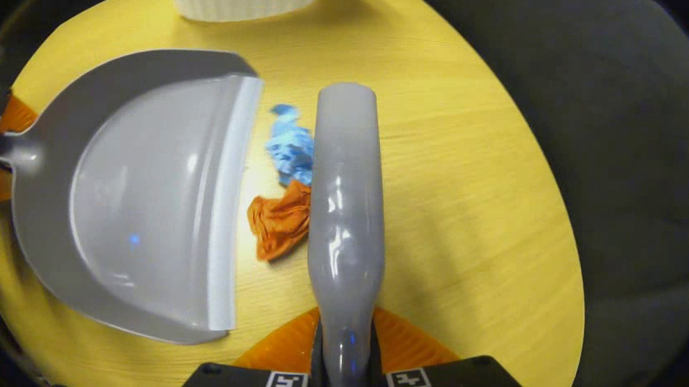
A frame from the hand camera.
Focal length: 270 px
Based on this photo, what's the distance between the surface at 208,296 and the surface at 253,130?
Options: 305 mm | 209 mm | 143 mm
143 mm
Based on this photo, what's the distance between the surface at 199,332 and the surface at 176,166?
Options: 140 mm | 84 mm | 233 mm
140 mm
Based on this photo, what's the distance between the surface at 283,104 and the surface at 422,175?
Options: 18 mm | 35 mm | 128 mm | 67 mm
128 mm
What's farther from the viewpoint: the surface at 208,296 or the surface at 422,175?
Options: the surface at 422,175 | the surface at 208,296
the surface at 422,175
Ranking the surface at 283,104 and the surface at 199,332 by distance from the camera, which comes out farther?
Options: the surface at 199,332 | the surface at 283,104
the surface at 283,104
Find the depth of the surface at 176,166.
Options: 100 mm | 173 mm
173 mm
The surface at 253,130 is how far from the camera?
Options: 192 mm | 518 mm | 316 mm
192 mm
